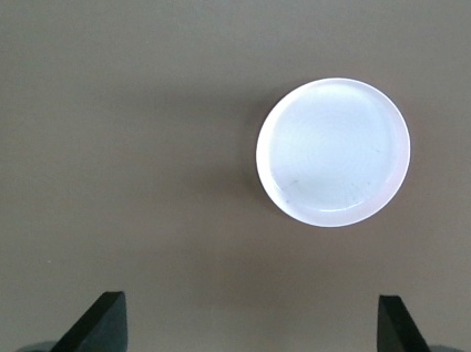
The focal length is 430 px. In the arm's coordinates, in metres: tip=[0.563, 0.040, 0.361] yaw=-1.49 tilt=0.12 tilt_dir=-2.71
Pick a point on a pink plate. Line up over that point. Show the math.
Pink plate: at (334, 152)
Spot straight below the gripper: (258, 131)
Offset right in the picture: about 0.091 m
Offset up in the picture: about -0.031 m
Picture right, in the arm's axes = (cos(yaw), sin(yaw)) = (cos(-1.49), sin(-1.49)) = (0.081, -0.997)
Picture up, in the arm's axes = (-sin(yaw), cos(yaw)) = (0.997, 0.081)
Move = offset right * picture right + offset up * picture up = 0.091 * (0.081, -0.997) + (-0.031) * (0.997, 0.081) = (-0.024, -0.093) m
Goal = tip + move = (0.563, 0.040) + (-0.024, -0.093) = (0.539, -0.053) m
Distance to move = sqrt((-0.024)^2 + (-0.093)^2) = 0.096 m
Lined up already (within 0.02 m)? 0.096 >= 0.02, so no
